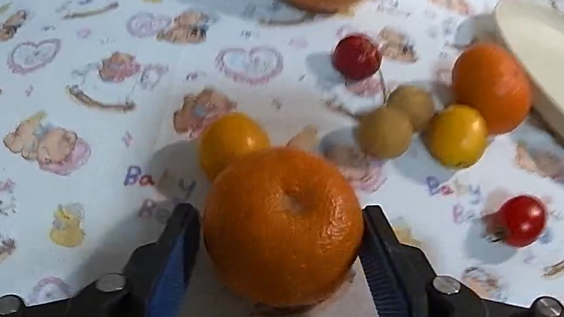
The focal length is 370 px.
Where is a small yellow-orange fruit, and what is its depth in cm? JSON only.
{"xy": [232, 140], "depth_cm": 13.4}
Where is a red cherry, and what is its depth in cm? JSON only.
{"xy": [355, 56], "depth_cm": 19.1}
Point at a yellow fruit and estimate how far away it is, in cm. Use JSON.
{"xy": [457, 135], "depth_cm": 15.2}
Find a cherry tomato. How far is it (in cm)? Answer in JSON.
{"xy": [522, 219], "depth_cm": 12.9}
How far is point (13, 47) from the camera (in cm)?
19.0
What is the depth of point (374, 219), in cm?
10.7
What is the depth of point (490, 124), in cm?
16.7
